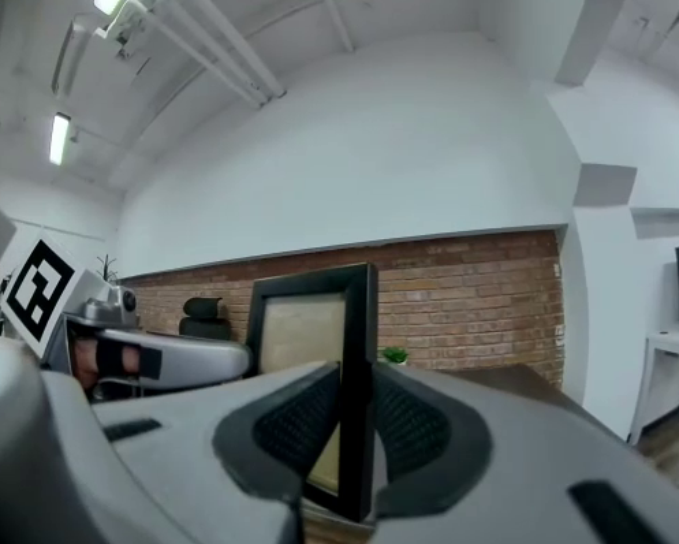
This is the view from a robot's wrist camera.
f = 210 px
Is the point at 269,197 nearer the camera than the point at 368,342 is?
(a) No (b) Yes
-> (a) No
depth of the point at 213,263
(a) 143.6 cm (b) 71.1 cm (c) 289.9 cm
-> (a) 143.6 cm
From the camera's viewpoint, is the point at 312,202 closer in than the point at 275,364?
(a) No (b) Yes
-> (a) No
The point at 222,207 — depth?
(a) 506.1 cm (b) 144.2 cm (c) 270.1 cm (d) 76.9 cm
-> (b) 144.2 cm
What's the camera depth reading for the point at 373,211?
(a) 453.1 cm (b) 98.9 cm (c) 211.7 cm
-> (b) 98.9 cm
